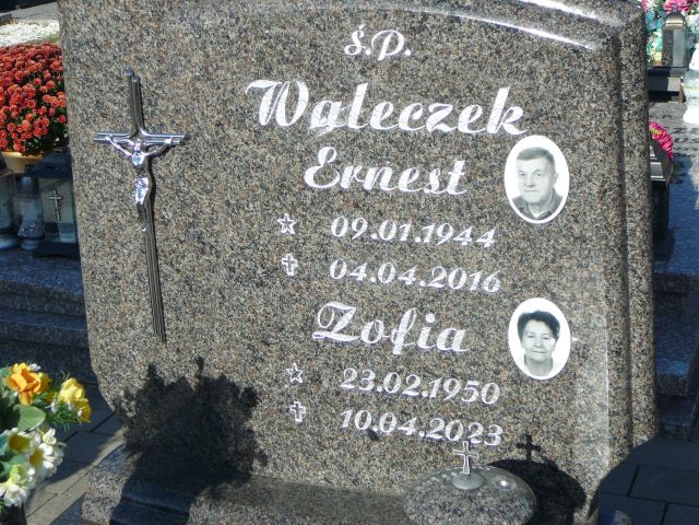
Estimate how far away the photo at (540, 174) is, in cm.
201.5
